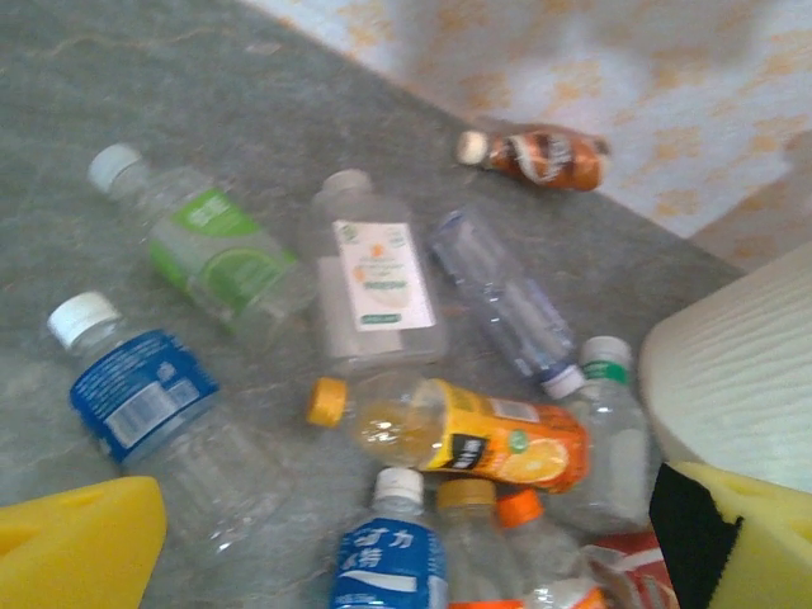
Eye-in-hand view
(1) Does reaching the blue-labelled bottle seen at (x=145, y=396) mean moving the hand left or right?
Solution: Left
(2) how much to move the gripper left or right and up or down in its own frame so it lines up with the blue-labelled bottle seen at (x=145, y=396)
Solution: 13.1 cm to the left, 7.8 cm down
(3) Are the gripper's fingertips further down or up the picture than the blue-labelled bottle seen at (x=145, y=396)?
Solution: Down
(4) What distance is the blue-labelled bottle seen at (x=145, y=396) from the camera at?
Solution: About 24.9 cm
